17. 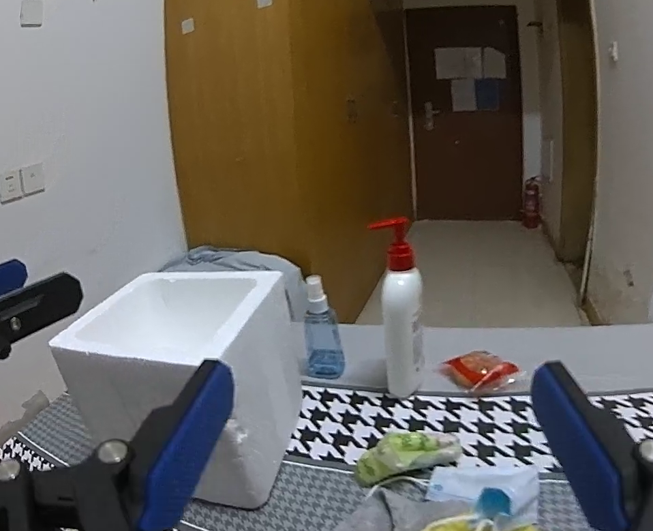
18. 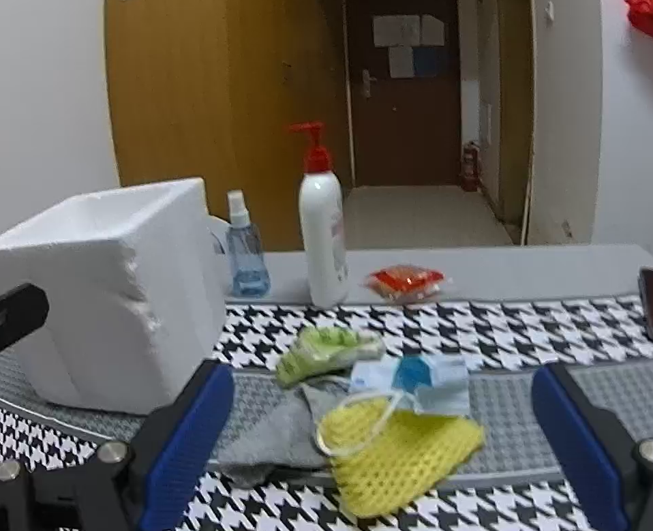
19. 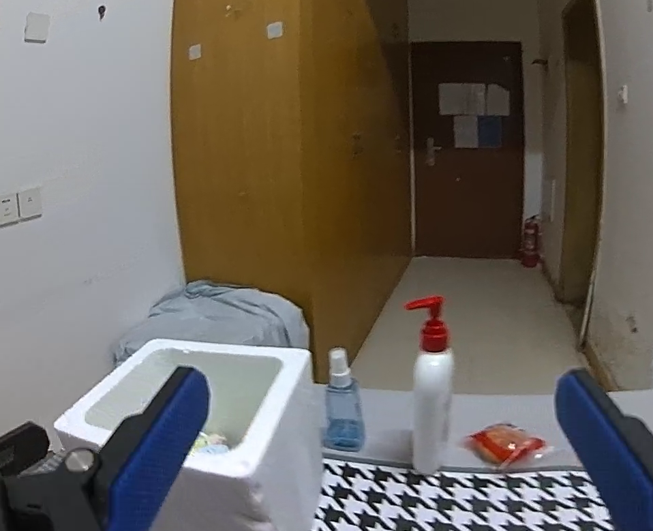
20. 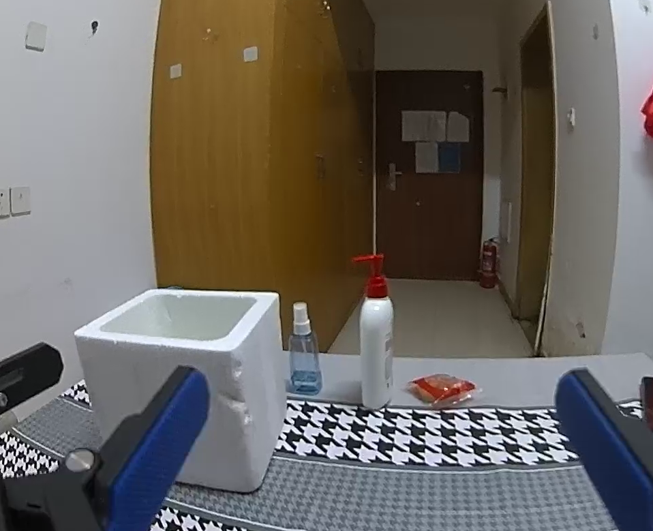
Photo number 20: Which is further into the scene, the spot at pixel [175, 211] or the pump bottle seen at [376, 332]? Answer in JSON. {"value": "spot at pixel [175, 211]"}
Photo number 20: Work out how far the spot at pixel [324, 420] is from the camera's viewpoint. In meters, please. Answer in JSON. {"value_m": 0.50}
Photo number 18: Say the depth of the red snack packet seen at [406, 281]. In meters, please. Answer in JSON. {"value_m": 0.46}
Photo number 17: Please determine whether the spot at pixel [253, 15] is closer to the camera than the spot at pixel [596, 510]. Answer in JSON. {"value": false}
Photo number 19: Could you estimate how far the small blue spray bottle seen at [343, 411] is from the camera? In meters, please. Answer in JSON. {"value_m": 0.46}
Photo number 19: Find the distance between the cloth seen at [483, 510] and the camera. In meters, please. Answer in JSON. {"value_m": 0.34}
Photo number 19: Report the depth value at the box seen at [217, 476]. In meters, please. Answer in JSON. {"value_m": 0.23}
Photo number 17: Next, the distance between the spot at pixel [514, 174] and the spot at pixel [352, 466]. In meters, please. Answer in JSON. {"value_m": 3.72}
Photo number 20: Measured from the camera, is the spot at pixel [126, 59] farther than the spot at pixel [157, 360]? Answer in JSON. {"value": true}
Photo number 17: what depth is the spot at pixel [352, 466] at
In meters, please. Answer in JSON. {"value_m": 0.36}
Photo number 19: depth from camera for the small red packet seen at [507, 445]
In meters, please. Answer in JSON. {"value_m": 0.40}
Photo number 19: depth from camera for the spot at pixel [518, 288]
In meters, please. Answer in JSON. {"value_m": 2.94}
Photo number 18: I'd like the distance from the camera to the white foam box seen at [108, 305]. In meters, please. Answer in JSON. {"value_m": 0.28}
